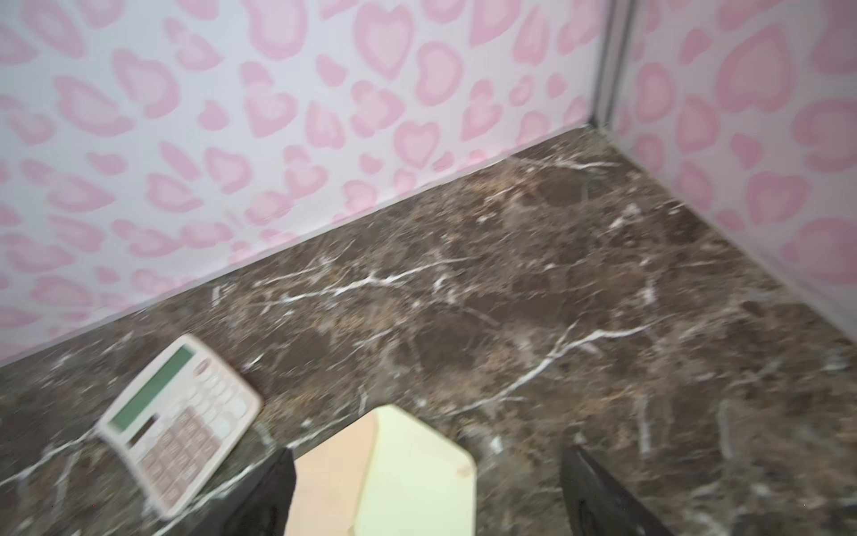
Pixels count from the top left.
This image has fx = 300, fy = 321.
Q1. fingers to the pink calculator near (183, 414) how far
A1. 37.0 centimeters

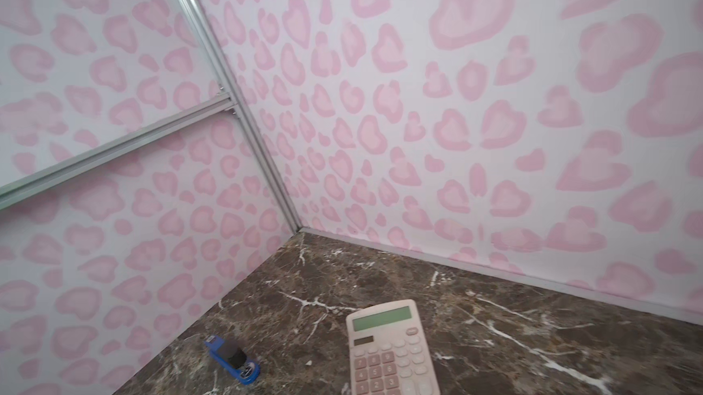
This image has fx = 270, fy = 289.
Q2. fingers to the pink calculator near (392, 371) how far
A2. 32.7 centimeters

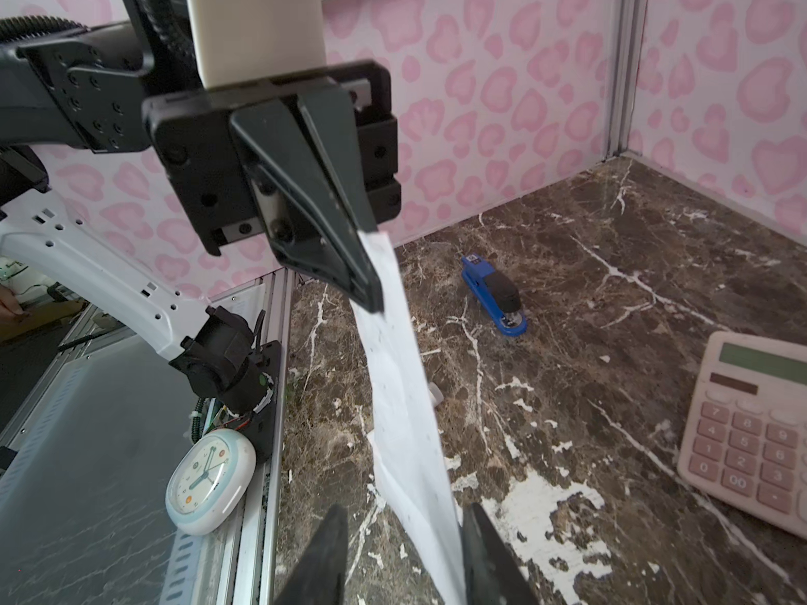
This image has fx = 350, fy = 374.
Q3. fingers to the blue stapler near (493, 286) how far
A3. 38.8 centimeters

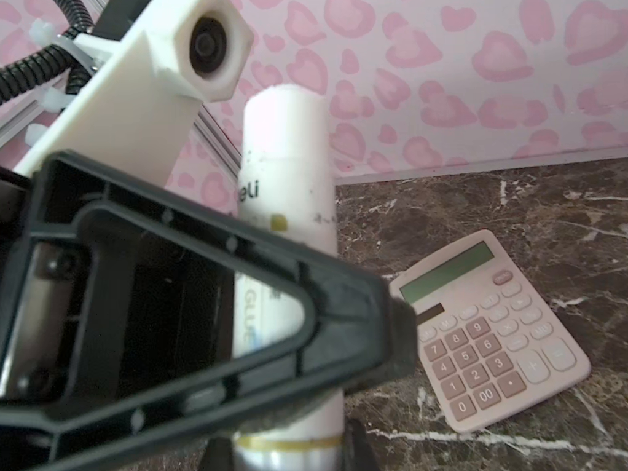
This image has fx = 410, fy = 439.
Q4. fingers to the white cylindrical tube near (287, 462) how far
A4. 1.5 centimeters

